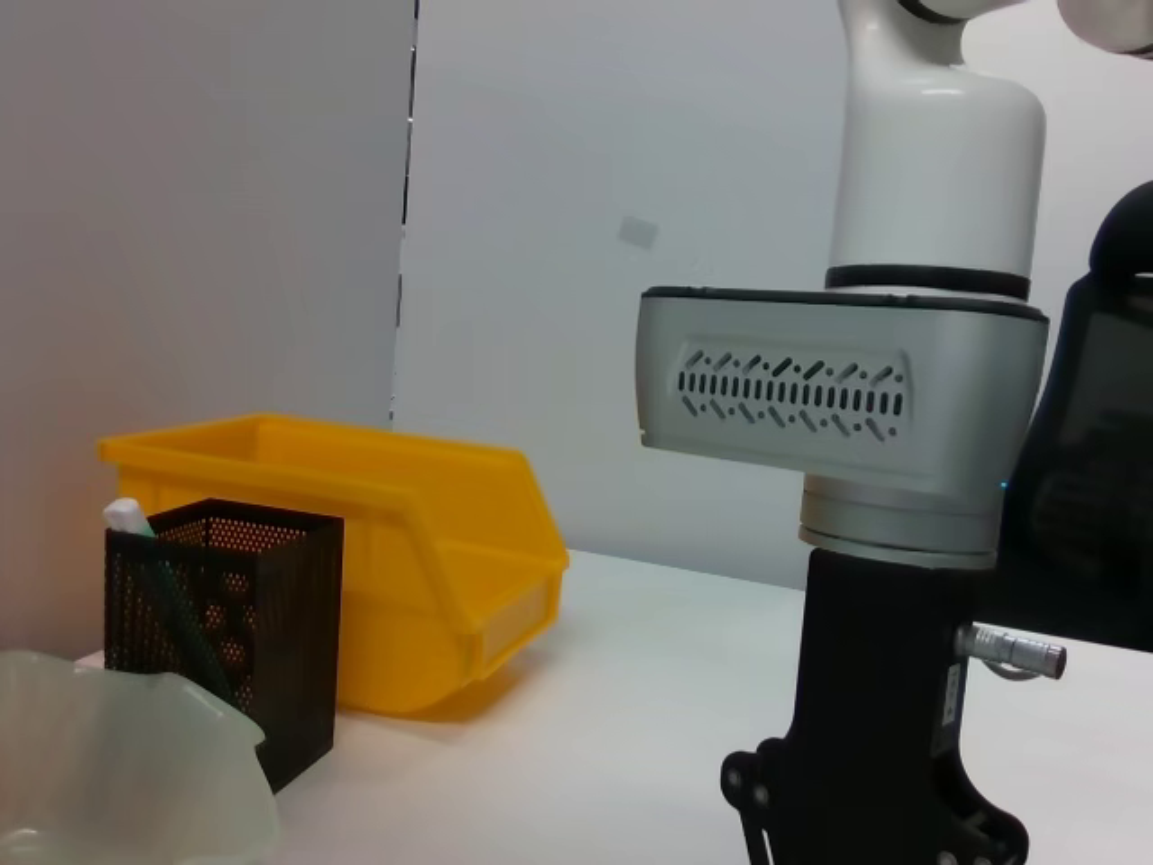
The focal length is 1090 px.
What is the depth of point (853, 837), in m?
0.319
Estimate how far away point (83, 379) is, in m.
0.615
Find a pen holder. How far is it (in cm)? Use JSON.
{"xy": [226, 631], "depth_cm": 43.8}
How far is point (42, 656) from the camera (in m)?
0.440
